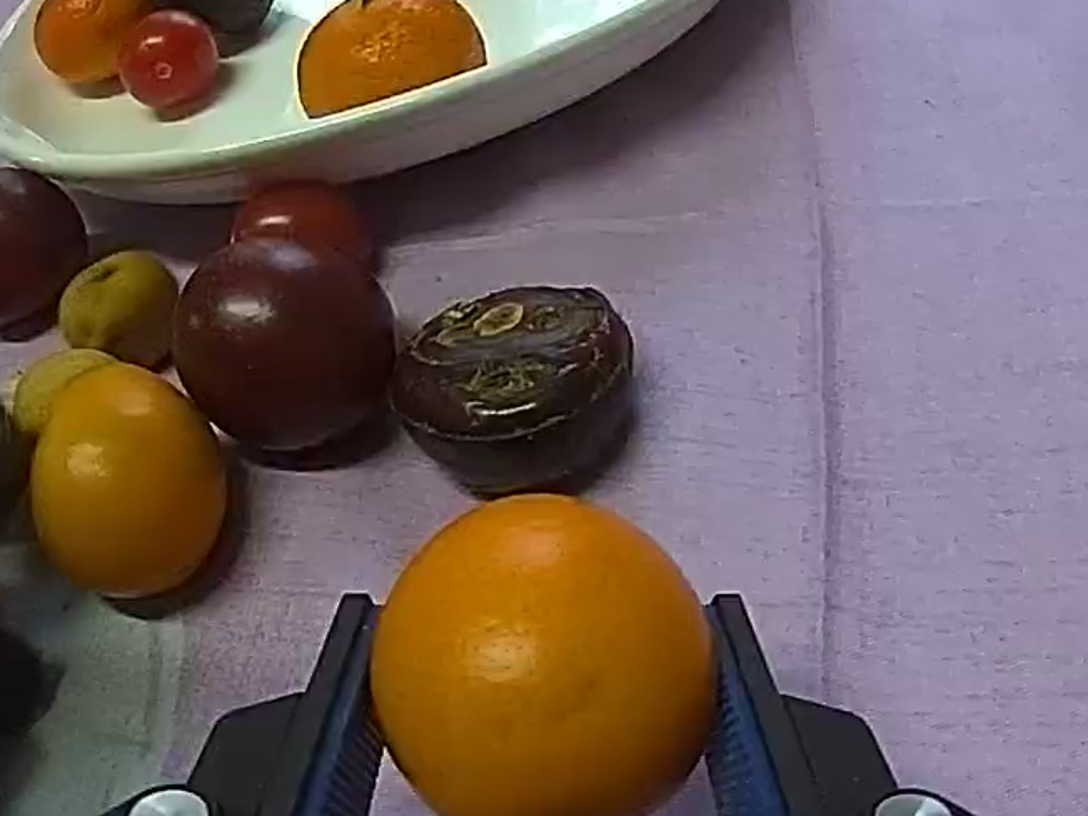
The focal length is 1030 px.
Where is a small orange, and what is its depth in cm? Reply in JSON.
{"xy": [543, 654], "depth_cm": 9.4}
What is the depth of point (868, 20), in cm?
24.8
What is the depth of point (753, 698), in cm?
9.4
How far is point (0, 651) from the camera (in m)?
0.153
